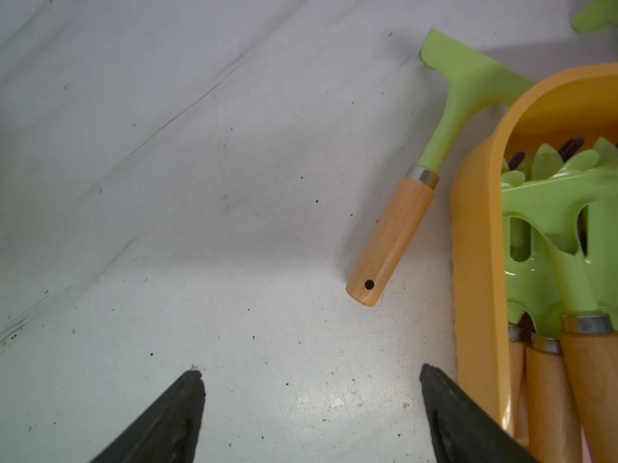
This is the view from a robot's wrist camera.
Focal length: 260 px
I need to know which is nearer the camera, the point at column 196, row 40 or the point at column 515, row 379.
point at column 515, row 379

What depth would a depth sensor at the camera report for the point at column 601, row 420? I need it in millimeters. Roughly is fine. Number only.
132

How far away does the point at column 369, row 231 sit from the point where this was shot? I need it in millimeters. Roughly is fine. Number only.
185

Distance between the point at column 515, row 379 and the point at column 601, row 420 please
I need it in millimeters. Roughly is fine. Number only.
34

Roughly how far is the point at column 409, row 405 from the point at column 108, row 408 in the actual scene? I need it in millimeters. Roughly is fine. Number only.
217

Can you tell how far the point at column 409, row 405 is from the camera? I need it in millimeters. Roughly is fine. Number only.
184

